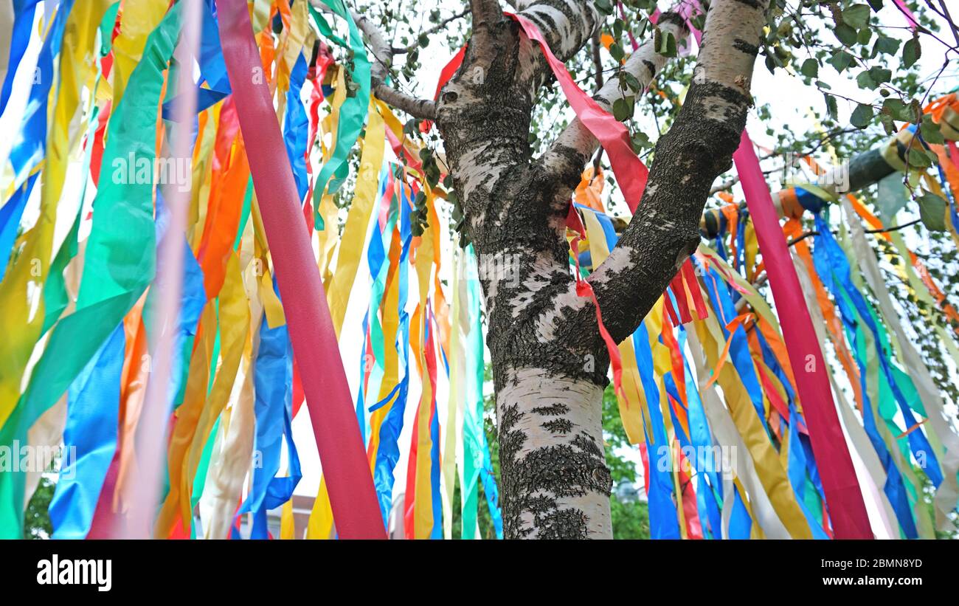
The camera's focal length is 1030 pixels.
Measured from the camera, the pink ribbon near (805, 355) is 1.5 m away.
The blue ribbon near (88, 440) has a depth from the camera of 1.2 m.
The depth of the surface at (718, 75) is 1.2 m.
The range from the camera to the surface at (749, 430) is 1.8 m.
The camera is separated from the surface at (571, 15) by 1.4 m.
